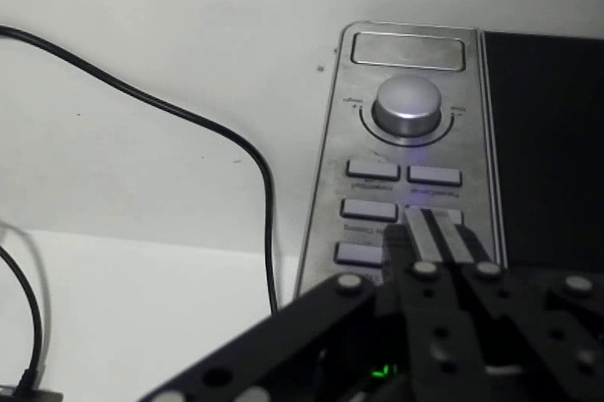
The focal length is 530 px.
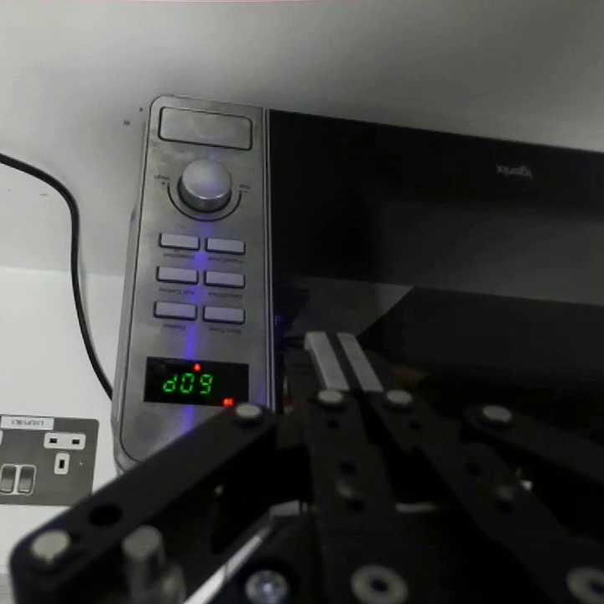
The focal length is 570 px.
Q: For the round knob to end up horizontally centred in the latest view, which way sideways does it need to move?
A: right
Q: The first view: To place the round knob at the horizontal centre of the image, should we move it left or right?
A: left
